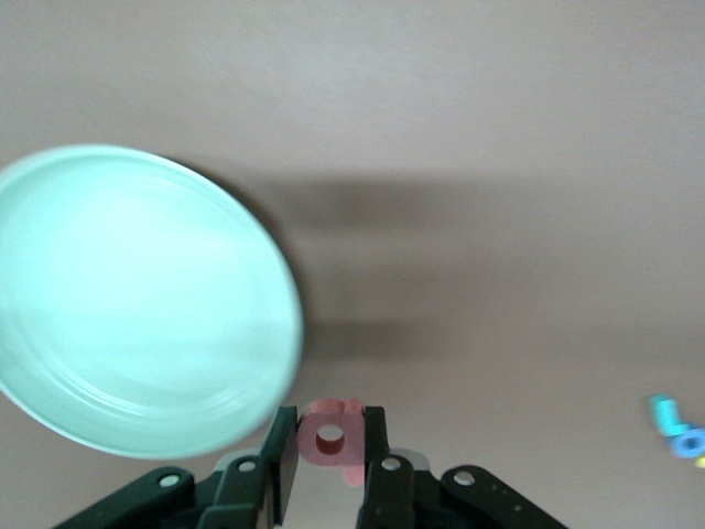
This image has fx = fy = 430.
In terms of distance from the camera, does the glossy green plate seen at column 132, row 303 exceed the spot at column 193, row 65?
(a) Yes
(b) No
a
